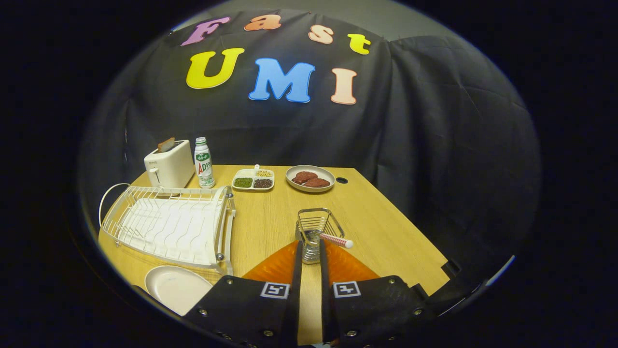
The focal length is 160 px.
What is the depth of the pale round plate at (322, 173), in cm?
68.0
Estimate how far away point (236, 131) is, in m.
0.742
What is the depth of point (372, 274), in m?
0.080
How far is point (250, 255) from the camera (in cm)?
28.8
